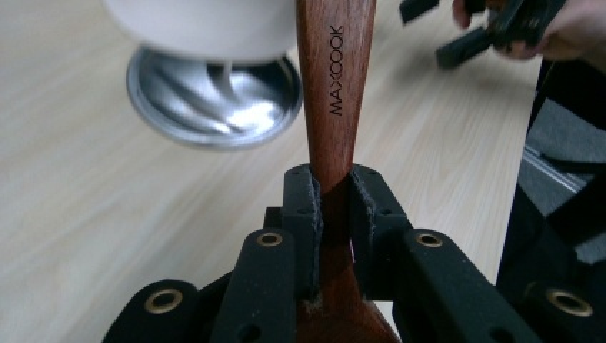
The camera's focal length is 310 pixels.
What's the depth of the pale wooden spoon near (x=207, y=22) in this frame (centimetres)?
14.6 centimeters
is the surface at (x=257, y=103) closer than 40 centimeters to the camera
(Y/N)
Y
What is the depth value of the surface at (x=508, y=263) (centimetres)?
35.0 centimeters
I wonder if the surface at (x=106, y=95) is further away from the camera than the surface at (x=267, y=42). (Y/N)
Y
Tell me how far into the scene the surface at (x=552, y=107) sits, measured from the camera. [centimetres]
156.1 centimeters
